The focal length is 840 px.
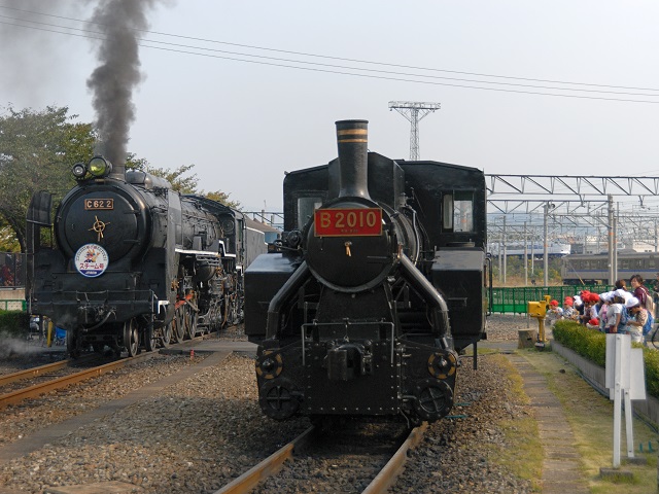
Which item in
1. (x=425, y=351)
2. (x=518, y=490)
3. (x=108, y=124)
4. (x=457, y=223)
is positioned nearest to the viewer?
(x=518, y=490)

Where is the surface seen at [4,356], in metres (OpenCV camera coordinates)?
(-6.72, 2.27, 17.46)

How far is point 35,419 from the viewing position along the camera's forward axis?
33.3ft

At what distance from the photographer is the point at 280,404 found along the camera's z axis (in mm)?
8366

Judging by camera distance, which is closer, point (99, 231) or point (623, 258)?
point (99, 231)

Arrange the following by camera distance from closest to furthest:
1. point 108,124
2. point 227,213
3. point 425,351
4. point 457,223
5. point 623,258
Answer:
point 425,351, point 457,223, point 108,124, point 227,213, point 623,258

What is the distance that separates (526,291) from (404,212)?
25.1 metres

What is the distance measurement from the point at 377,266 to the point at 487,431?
99.2 inches

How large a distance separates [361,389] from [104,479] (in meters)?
2.50

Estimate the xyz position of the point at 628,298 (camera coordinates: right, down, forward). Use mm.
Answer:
(4911, 854, 13760)

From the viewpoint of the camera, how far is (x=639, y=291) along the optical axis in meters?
14.5

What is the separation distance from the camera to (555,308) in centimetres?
2540

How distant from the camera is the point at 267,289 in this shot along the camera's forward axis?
9239mm

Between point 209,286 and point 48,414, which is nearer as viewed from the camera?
point 48,414

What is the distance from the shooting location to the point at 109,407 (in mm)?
11127

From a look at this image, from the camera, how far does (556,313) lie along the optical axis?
2586 cm

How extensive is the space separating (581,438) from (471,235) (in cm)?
262

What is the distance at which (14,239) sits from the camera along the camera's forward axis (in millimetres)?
40289

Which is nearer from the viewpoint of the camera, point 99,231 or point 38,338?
point 99,231

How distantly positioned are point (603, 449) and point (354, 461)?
8.42 ft

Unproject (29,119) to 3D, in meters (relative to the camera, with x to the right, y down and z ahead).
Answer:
(-11.08, -4.69, 31.16)

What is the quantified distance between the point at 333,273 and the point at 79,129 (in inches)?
1040

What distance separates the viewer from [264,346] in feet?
27.9
